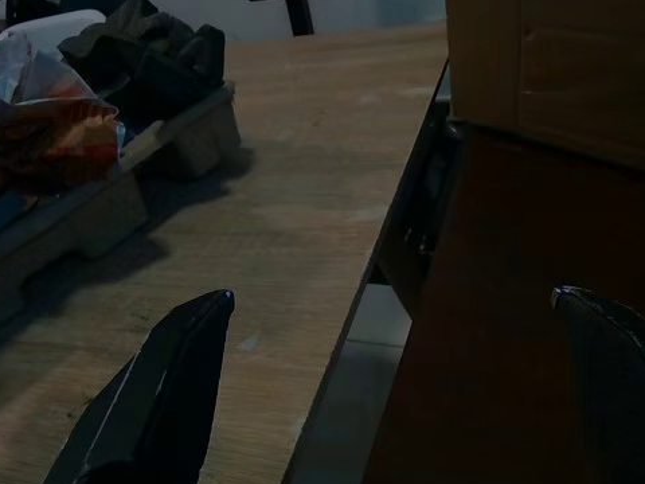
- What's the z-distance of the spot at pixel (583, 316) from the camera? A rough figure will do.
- Roughly 4 inches.
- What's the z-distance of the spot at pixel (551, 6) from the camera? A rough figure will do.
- Roughly 13 inches.
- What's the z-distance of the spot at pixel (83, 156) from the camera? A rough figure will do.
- Roughly 11 inches.
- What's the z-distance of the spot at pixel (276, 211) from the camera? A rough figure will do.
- Roughly 13 inches.
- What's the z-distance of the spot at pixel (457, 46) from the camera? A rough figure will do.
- Roughly 16 inches.
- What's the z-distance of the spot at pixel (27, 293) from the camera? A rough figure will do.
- Roughly 12 inches.
